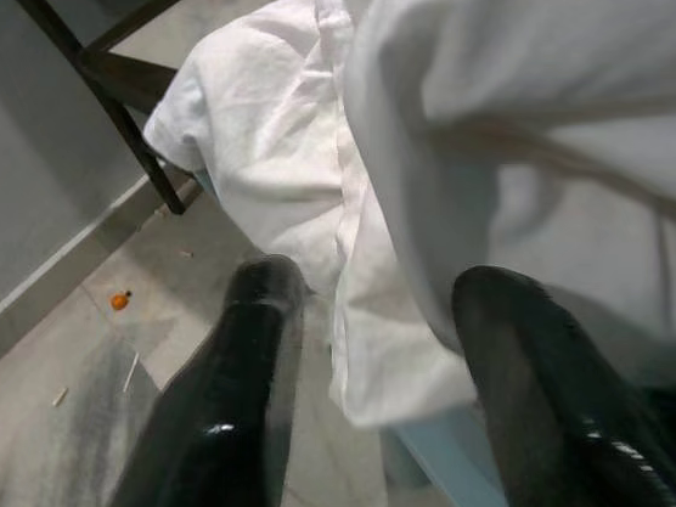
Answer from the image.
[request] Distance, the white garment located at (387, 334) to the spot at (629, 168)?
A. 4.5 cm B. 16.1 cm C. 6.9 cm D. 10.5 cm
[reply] C
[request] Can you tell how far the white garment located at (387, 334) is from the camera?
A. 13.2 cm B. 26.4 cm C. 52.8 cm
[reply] A
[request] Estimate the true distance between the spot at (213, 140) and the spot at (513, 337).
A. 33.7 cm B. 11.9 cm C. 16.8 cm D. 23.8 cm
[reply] D
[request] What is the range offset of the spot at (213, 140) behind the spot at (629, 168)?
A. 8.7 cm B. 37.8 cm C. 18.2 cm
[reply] C
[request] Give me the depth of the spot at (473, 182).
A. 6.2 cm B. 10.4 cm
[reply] B
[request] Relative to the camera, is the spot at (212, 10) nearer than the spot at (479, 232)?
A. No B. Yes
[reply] A
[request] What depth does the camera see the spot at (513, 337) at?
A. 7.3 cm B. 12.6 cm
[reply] A
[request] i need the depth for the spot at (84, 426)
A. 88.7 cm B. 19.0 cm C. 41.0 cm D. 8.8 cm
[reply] A
